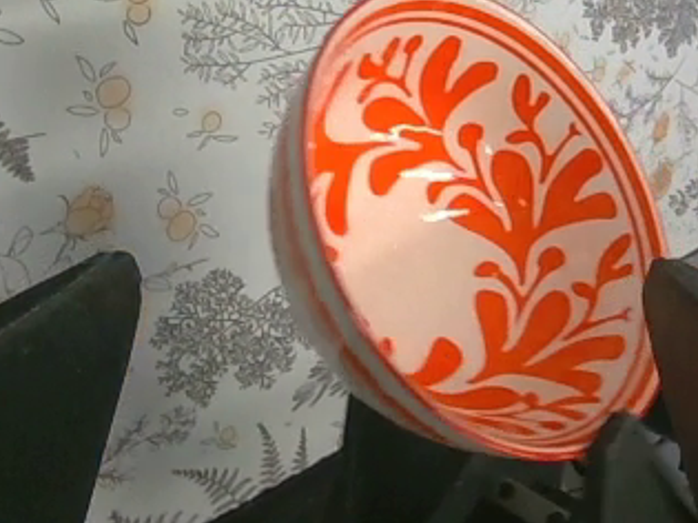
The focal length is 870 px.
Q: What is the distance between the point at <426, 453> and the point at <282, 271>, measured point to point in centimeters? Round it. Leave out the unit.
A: 11
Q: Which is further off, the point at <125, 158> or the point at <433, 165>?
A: point at <125, 158>
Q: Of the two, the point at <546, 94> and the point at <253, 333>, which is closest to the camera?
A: point at <546, 94>
